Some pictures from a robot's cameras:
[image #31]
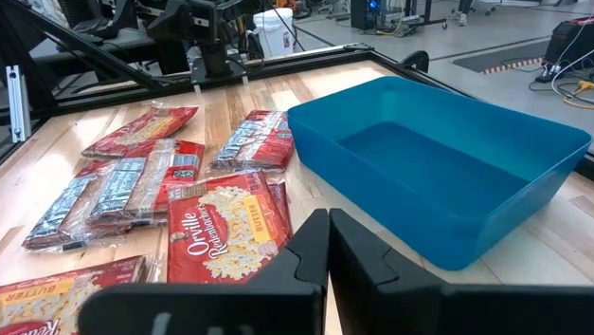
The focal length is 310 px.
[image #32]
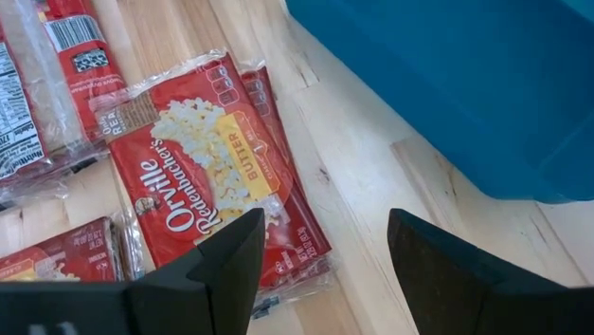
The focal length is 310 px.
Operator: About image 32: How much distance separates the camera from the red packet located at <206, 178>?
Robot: 0.200 metres
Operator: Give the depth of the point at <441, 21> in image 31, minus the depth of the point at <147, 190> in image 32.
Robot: 4.494 metres
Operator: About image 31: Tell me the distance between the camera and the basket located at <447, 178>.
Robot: 0.340 metres
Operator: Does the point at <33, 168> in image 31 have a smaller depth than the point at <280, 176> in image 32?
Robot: no
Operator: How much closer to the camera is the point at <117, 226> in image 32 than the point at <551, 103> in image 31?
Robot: 2.167 metres
